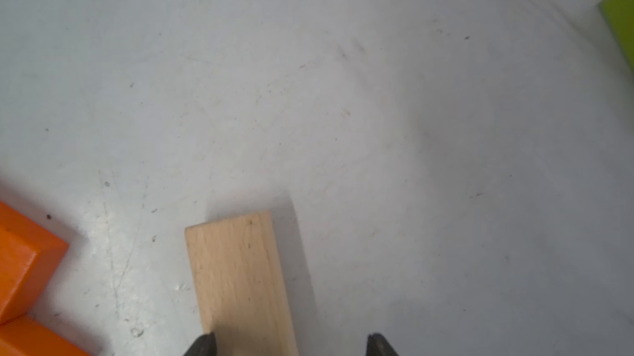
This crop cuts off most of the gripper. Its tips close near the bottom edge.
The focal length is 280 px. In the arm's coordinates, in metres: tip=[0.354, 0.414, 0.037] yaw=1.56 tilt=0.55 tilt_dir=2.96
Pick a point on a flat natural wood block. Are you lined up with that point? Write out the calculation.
Flat natural wood block: at (248, 287)
Where the gripper would land: (291, 343)
Gap right in the picture ≈ -0.015 m
Gap up in the picture ≈ 0.019 m
Picture right, in the arm's axes = (cos(yaw), sin(yaw)) = (cos(1.56), sin(1.56)) = (0.011, 1.000)
Picture up, in the arm's axes = (-sin(yaw), cos(yaw)) = (-1.000, 0.011)
Move = gap right * picture right + gap up * picture up = -0.015 * (0.011, 1.000) + 0.019 * (-1.000, 0.011) = (-0.019, -0.015) m
Goal = tip + move = (0.354, 0.414) + (-0.019, -0.015) = (0.335, 0.399) m
Distance to move = sqrt((-0.019)^2 + (-0.015)^2) = 0.024 m
Lined up (within 0.02 m)? 0.024 >= 0.02, so no
